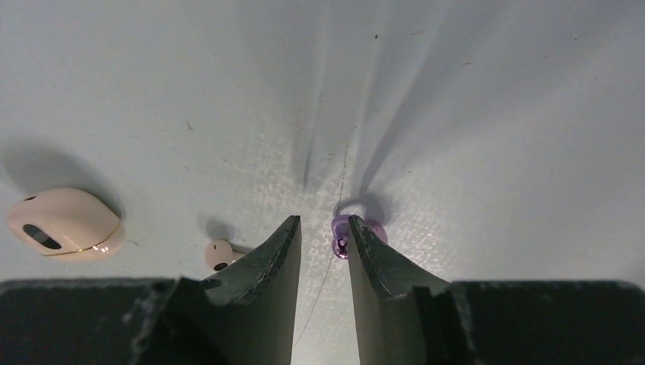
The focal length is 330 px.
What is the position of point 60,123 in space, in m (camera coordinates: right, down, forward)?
(-0.115, -0.026, 0.141)

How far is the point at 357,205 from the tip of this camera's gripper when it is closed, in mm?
18

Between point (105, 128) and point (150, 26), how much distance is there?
0.06 m

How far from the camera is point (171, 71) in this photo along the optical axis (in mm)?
118

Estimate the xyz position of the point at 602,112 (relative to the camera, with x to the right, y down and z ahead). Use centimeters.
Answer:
(9.5, -2.5, 11.0)

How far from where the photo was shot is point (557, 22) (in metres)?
0.09

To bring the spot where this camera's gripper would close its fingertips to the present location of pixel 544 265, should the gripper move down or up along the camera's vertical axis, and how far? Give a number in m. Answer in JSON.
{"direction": "down", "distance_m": 0.026}

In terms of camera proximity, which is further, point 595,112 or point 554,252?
point 554,252

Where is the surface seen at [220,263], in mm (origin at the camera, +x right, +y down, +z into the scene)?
(-57, 43, 177)

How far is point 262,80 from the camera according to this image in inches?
4.60

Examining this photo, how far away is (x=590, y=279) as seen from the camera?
0.594 ft

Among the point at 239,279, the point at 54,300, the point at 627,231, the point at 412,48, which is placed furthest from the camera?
the point at 627,231

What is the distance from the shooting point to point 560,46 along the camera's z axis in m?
0.10

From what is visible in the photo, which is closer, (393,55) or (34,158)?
(393,55)

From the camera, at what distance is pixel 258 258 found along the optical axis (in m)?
0.09

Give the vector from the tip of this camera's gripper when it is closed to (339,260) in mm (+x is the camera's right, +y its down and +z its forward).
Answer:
(9, 27, 39)

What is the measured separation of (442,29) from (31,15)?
13.6cm

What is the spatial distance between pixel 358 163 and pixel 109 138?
11.0 centimetres

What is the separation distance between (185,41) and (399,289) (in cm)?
10.3

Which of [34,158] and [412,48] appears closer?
[412,48]

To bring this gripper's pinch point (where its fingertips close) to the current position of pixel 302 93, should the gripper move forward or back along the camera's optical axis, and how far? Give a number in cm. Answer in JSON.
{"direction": "back", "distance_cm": 3.1}

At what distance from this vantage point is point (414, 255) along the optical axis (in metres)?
0.18

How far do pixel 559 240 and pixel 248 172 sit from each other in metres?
0.15

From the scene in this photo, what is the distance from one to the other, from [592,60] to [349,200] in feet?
0.33

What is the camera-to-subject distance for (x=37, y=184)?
17.1 centimetres

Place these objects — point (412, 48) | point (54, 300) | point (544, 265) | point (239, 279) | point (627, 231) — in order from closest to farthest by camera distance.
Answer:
point (54, 300)
point (239, 279)
point (412, 48)
point (627, 231)
point (544, 265)

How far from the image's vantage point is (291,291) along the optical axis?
105 mm
